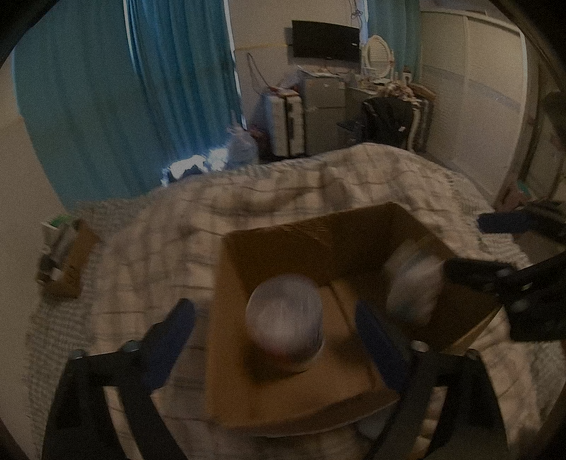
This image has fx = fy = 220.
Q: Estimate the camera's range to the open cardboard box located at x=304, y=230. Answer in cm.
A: 24.1 centimetres
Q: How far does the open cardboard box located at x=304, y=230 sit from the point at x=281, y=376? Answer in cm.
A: 16.2 centimetres
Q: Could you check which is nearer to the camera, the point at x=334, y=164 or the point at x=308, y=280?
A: the point at x=308, y=280
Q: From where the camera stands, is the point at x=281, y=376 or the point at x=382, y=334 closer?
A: the point at x=382, y=334
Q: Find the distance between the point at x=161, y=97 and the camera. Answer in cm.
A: 161.2 centimetres
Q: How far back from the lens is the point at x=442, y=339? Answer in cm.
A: 16.2 centimetres
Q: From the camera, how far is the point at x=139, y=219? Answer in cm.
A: 38.4 centimetres
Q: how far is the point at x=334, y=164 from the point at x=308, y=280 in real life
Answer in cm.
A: 24.6 centimetres
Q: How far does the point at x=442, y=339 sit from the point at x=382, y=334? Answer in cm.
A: 17.1 centimetres
